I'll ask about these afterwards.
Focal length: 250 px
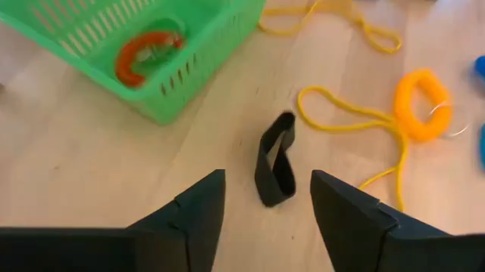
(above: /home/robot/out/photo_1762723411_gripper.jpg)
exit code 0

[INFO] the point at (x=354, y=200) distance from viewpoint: 7.5 centimeters
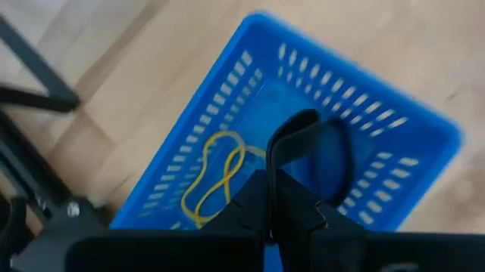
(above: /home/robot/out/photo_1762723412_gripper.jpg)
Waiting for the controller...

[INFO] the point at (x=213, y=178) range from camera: 17.6 centimeters
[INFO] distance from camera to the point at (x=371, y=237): 3.5 centimeters
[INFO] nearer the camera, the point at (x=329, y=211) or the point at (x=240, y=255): The point at (x=240, y=255)
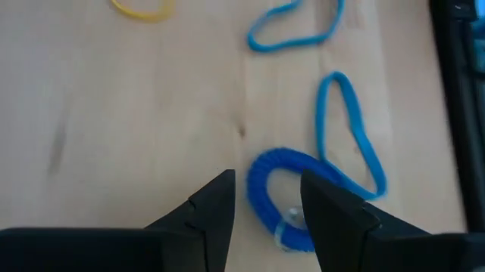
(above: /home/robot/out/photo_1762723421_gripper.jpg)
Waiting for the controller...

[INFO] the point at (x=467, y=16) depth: 17.5 centimeters
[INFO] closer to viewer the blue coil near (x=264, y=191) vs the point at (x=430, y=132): The blue coil near (x=264, y=191)
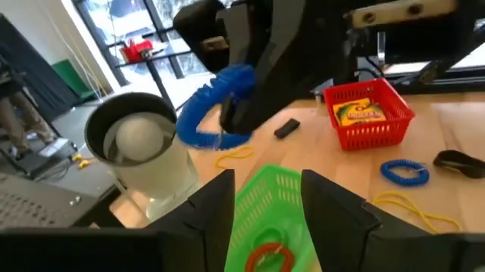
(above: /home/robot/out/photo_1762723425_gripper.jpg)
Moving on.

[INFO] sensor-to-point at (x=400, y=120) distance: 35.3 centimeters
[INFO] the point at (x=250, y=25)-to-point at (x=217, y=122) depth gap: 48.6 centimeters
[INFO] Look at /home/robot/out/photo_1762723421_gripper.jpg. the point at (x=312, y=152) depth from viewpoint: 13.9 centimeters
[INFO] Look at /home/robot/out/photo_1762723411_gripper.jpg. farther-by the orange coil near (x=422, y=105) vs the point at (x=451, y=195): 3.0 centimeters
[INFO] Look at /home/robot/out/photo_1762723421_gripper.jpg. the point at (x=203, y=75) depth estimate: 13.4 centimeters
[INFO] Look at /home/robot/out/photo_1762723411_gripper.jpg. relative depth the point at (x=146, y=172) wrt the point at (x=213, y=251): 6.8 centimeters
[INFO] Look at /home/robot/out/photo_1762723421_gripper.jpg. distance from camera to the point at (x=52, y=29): 12.2 centimeters
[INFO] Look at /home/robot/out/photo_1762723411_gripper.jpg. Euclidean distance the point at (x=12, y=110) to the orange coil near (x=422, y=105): 30.1 centimeters
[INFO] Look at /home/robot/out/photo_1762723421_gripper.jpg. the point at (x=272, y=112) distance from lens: 13.8 centimeters
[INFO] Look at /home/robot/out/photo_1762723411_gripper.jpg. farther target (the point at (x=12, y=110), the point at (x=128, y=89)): The point at (x=12, y=110)
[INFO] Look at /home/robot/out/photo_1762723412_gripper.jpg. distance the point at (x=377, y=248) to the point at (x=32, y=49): 29.6 centimeters
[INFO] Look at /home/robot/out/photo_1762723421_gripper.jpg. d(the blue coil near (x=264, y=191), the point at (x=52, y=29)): 13.5 centimeters
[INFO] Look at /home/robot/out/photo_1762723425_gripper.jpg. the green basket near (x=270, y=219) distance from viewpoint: 33.3 centimeters
